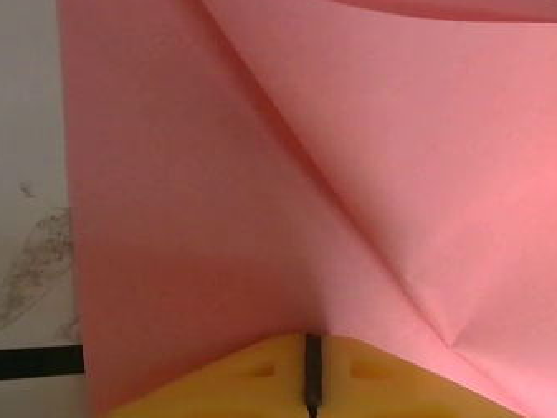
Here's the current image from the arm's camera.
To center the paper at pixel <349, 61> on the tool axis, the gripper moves 0.4 cm right and 4.4 cm up.
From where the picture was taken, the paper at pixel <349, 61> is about 8.2 cm away.
